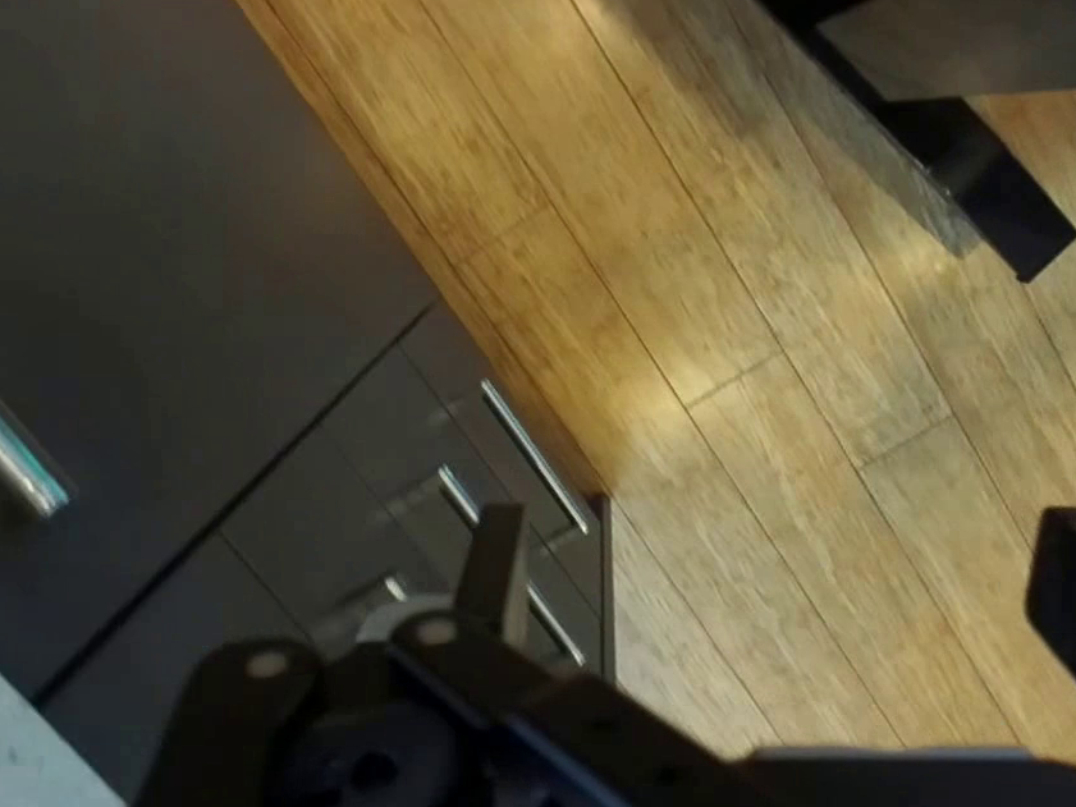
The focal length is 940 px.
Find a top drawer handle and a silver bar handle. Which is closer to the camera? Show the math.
Top drawer handle: at (566, 496), depth: about 86.5 cm
Silver bar handle: at (457, 494), depth: about 61.4 cm
Depths: 61.4 < 86.5
Closer: silver bar handle
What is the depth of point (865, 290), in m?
1.104
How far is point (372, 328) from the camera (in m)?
0.745
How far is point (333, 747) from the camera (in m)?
0.108
